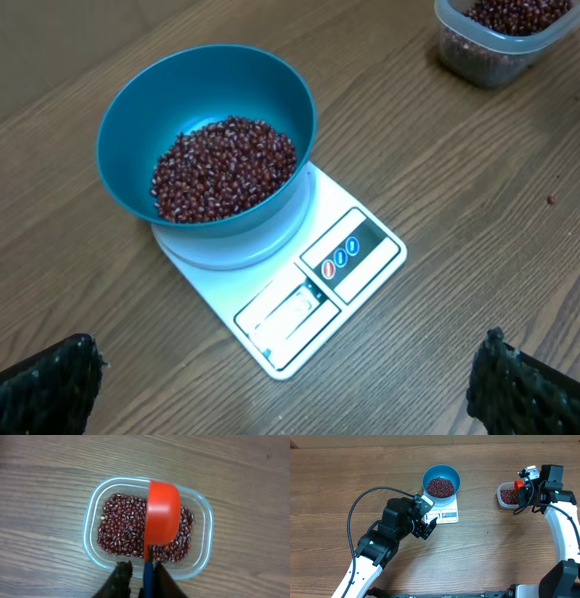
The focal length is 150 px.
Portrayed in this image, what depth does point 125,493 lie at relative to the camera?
0.676ft

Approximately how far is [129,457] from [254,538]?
27.5 cm

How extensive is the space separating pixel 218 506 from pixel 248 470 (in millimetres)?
100

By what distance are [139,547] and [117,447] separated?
0.583 ft

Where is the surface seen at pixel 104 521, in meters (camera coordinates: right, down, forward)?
(-0.054, 0.008, 0.204)

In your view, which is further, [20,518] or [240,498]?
[240,498]

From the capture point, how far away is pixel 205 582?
0.824 ft

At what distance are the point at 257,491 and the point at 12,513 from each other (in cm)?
43.2

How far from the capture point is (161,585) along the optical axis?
6.5 cm

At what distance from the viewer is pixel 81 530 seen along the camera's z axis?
0.24 m

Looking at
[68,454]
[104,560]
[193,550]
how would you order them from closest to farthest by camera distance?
[104,560]
[193,550]
[68,454]

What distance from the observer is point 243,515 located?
10.81 inches

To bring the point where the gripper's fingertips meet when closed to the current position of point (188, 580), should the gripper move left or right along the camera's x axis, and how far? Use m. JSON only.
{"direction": "right", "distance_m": 0.076}

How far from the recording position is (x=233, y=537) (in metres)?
0.27

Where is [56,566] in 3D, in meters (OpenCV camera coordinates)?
(-0.135, 0.079, 0.227)

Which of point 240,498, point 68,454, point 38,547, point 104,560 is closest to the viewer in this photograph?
point 104,560

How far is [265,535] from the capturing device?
10.84 inches

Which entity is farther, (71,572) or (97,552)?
(71,572)

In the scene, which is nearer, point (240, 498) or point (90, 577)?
point (90, 577)

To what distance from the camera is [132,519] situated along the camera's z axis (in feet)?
0.70

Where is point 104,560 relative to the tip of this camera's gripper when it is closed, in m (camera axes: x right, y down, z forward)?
(-0.046, 0.017, 0.077)

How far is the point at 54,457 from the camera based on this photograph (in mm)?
246

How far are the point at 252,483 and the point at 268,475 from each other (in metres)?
0.04

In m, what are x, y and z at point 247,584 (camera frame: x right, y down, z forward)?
(0.186, 0.122, 0.260)

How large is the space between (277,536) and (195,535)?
0.20 m

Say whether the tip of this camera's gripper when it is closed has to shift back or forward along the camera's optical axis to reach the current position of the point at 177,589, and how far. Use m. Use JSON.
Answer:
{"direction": "back", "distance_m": 0.034}

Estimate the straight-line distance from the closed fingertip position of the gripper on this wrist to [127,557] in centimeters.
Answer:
12.3
